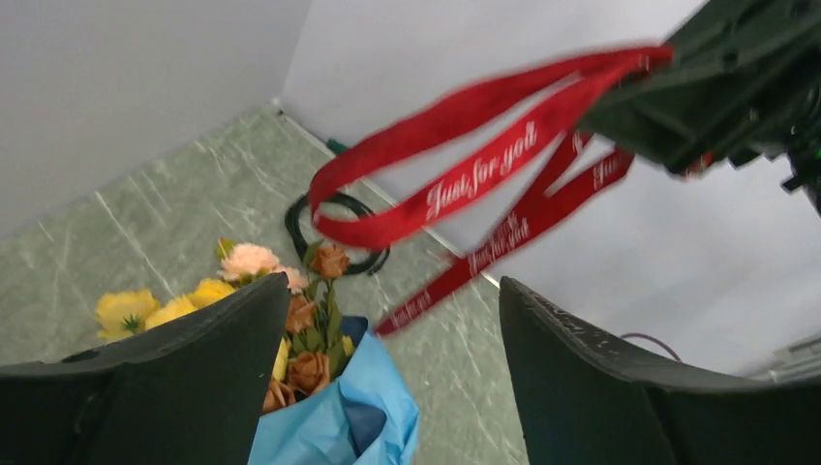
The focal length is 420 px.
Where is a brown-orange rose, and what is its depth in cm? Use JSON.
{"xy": [309, 368], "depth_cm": 43.7}
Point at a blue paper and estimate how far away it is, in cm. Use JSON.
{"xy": [351, 425], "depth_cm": 45.7}
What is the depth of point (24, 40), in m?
0.334
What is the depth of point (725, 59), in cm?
21.0
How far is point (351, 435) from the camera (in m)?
0.459
